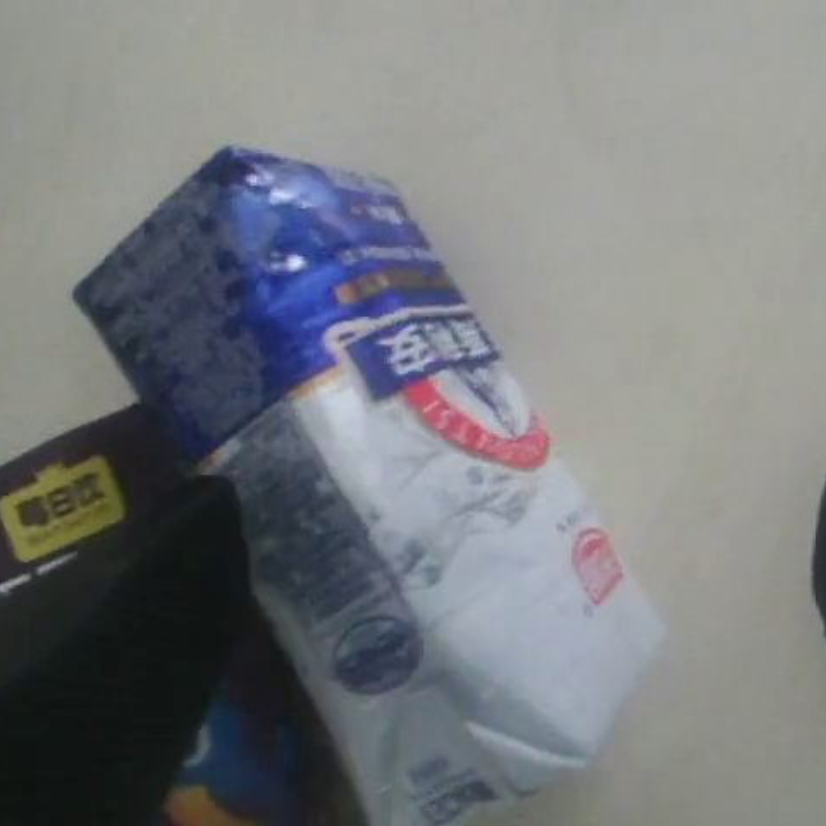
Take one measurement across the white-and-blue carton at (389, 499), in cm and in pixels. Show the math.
True size ≈ 10.2 cm
Edges: (202, 166), (548, 781)
Size in pixels = √((548 - 202)² + (781 - 166)²) = 706 px
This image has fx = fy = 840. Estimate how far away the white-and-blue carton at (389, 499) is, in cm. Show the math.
Depth = focal length · true size / size in pixels = 840 · 10.2 / 706 = 12.1 cm
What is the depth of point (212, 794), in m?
0.136
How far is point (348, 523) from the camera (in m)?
0.119
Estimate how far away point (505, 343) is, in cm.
17.4
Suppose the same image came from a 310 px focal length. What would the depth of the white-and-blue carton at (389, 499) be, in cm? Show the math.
Depth = focal length · true size / size in pixels = 310 · 10.2 / 706 = 4.5 cm
